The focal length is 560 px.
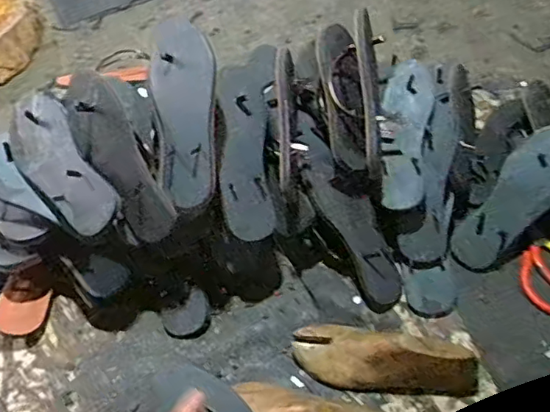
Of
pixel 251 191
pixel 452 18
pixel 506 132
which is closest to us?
pixel 251 191

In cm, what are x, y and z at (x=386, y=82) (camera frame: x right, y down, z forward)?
(17.3, -19.1, 86.1)

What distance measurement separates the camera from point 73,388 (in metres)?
0.774

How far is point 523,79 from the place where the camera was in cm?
110.7

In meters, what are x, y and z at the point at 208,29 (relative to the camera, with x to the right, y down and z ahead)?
(-0.150, -0.399, 1.257)

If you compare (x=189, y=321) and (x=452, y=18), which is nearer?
(x=189, y=321)

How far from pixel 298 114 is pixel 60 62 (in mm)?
621

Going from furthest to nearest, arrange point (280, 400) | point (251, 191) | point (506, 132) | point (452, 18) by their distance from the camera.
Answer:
1. point (452, 18)
2. point (506, 132)
3. point (251, 191)
4. point (280, 400)

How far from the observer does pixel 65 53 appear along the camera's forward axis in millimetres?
1239

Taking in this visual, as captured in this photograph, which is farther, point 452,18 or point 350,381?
point 452,18

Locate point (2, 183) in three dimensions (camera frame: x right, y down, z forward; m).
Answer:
(-0.387, -0.032, 0.786)

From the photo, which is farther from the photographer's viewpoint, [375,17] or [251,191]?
[375,17]

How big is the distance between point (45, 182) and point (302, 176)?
14.16 inches

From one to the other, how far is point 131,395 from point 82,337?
12.1cm

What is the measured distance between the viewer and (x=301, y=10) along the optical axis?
1.290m

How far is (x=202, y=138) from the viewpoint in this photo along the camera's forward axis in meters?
0.714

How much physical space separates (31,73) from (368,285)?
2.837 feet

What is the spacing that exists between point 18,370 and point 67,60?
0.703m

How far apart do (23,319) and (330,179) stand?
1.634 feet

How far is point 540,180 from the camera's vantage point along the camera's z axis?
85.3 centimetres

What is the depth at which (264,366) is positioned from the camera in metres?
0.786

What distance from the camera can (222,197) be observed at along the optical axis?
0.763 m

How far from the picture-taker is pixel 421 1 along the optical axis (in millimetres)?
1283
